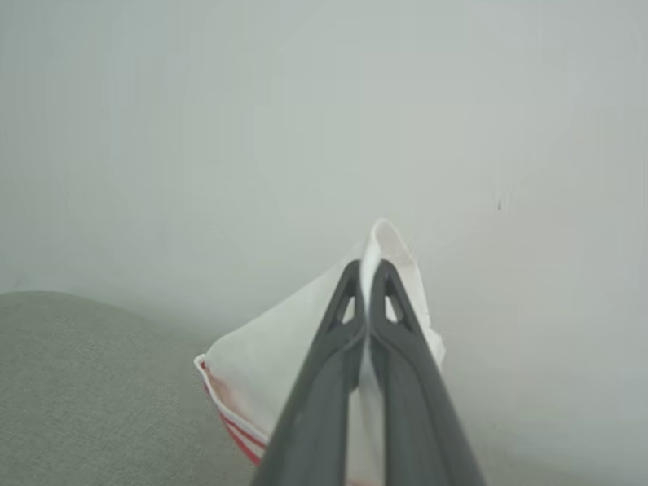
Q: Seen from the camera, which is farther off, the spot at (117, 393) or the spot at (623, 143)?
A: the spot at (623, 143)
Q: How far does the spot at (172, 462) lie from the point of view of this shot? No need to be exact.
A: roughly 29 cm
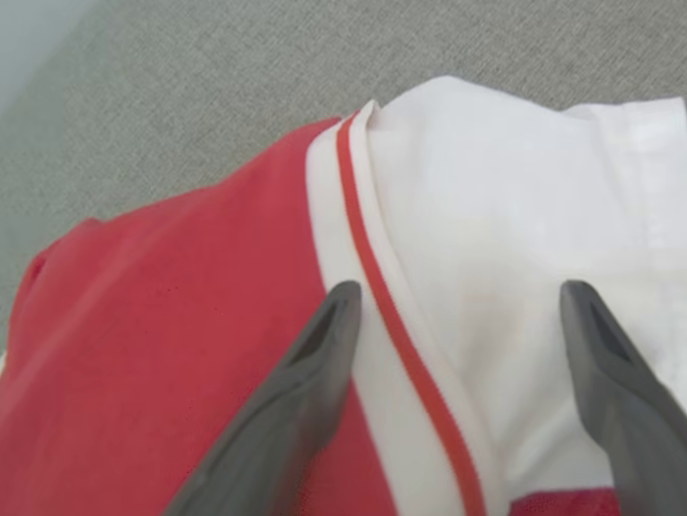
Q: Seen from the camera, which is farther off, the spot at (626, 441) or the spot at (525, 46)?
A: the spot at (525, 46)
Q: How far does the spot at (174, 223) lie from the point of view of this shot? No need to be exact.
A: roughly 13 cm
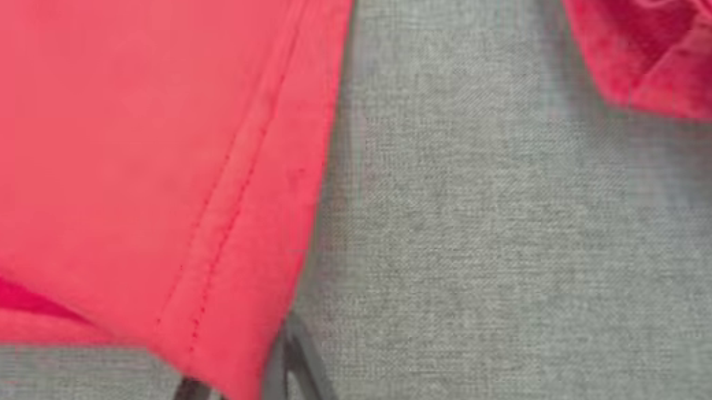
Q: Seen from the camera, which is farther off, the spot at (667, 41) or the spot at (236, 91)?
A: the spot at (236, 91)
Q: How far does the spot at (29, 37) lie from the point of view of this shot? No need to be exact.
A: roughly 19 cm
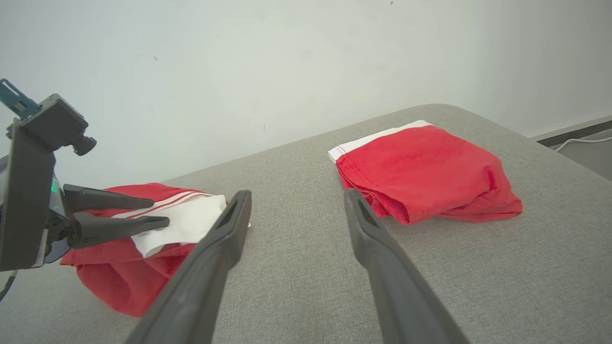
Q: Seen from the camera, which is farther off, the spot at (110, 324) or the spot at (166, 68)?
A: the spot at (166, 68)
Q: How far does the spot at (149, 231) lie from the point of view of this shot? No need to be exact.
A: roughly 23 cm
